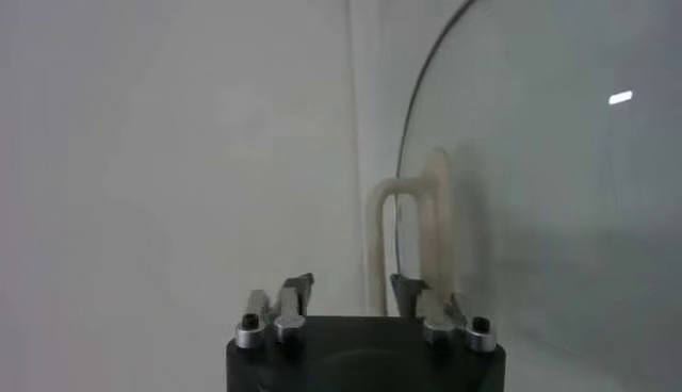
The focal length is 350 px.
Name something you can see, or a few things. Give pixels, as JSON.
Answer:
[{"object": "cover", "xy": [533, 181]}, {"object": "handle", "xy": [410, 228]}]

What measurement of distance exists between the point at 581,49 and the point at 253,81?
42.6 centimetres

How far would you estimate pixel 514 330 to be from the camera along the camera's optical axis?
0.200m

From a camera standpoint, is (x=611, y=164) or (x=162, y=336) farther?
(x=162, y=336)

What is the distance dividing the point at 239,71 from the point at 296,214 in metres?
0.214

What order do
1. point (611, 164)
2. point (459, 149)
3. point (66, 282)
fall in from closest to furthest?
1. point (611, 164)
2. point (459, 149)
3. point (66, 282)

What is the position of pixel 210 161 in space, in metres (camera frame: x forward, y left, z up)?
(0.478, 0.178, 0.055)

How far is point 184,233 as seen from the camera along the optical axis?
18.48 inches

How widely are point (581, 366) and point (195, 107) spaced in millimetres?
489

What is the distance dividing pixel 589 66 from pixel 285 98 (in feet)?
1.339

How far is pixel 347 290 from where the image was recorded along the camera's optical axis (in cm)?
49.2

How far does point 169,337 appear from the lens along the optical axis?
461 millimetres

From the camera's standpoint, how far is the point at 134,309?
18.00 inches

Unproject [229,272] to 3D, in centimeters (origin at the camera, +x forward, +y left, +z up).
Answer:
(47.4, 15.1, -9.5)

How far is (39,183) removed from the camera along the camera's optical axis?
0.449 metres

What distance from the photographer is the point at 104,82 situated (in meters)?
0.465

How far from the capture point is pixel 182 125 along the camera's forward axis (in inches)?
18.72
